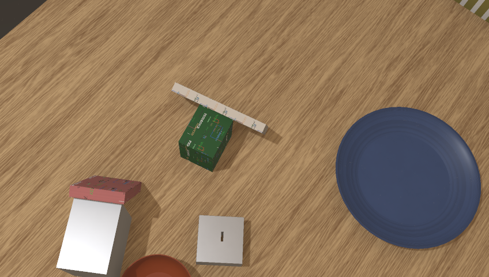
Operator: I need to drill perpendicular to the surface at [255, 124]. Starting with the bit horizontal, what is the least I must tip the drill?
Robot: 68°.
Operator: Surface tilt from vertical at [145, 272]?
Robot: 51°.
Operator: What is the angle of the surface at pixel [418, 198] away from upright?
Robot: 90°.
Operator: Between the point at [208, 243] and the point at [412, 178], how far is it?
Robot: 15.9 inches.
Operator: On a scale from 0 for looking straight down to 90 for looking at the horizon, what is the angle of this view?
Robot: 22°.
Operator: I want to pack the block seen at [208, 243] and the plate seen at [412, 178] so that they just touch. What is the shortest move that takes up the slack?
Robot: 7.1 inches.
